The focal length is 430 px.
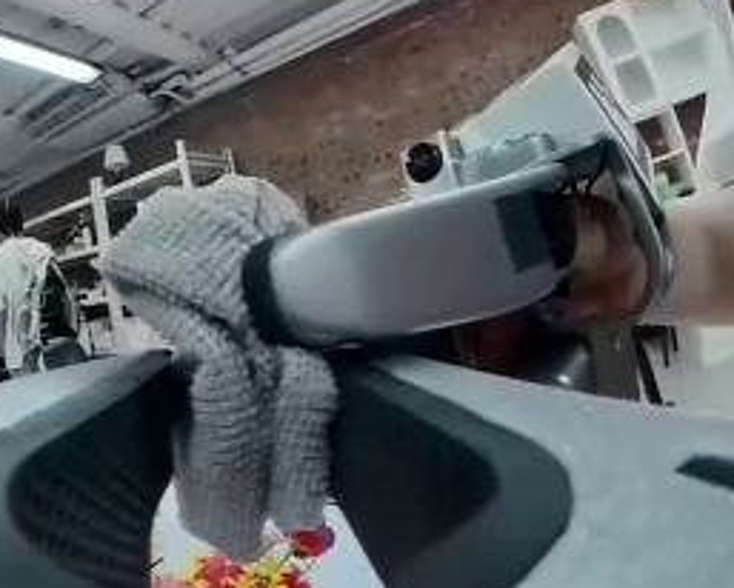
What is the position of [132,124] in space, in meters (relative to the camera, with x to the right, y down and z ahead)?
(-2.249, -1.568, 3.540)

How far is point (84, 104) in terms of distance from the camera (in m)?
2.912

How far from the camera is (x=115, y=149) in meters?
3.026

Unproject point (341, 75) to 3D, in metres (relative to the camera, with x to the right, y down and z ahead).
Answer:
(-0.130, -1.584, 2.934)

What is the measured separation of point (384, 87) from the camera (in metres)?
2.884

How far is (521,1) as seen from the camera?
251.5 cm

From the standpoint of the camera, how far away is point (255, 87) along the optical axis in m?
3.118

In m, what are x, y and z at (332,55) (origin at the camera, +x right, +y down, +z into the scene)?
(-0.186, -1.748, 2.903)

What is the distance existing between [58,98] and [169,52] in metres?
1.284

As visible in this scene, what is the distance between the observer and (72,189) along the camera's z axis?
3988 millimetres

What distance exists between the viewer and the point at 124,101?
3071 millimetres

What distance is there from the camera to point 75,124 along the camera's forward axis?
3.165 m

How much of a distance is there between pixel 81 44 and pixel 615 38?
3.710 m

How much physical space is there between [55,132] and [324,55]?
2730mm

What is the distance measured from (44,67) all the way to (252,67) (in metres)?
1.599

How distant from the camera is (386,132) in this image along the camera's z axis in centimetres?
296.9
